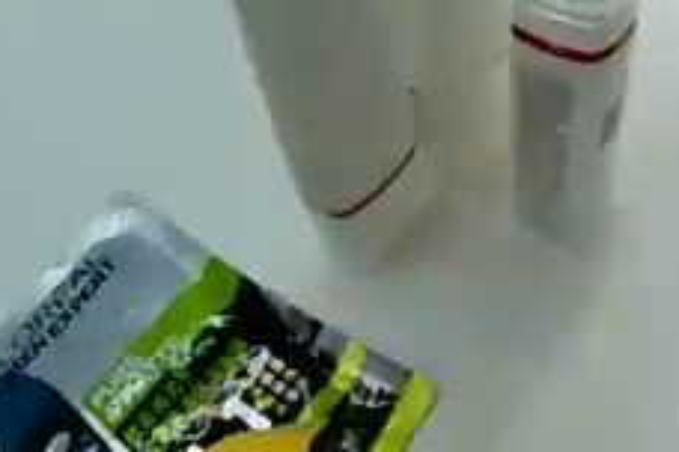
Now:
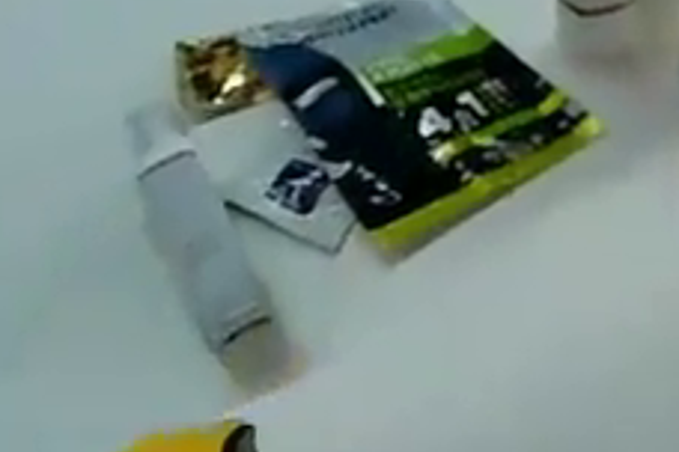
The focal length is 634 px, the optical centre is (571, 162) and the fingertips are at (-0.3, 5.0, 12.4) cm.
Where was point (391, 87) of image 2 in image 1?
[132, 425]
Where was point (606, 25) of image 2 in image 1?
[383, 202]
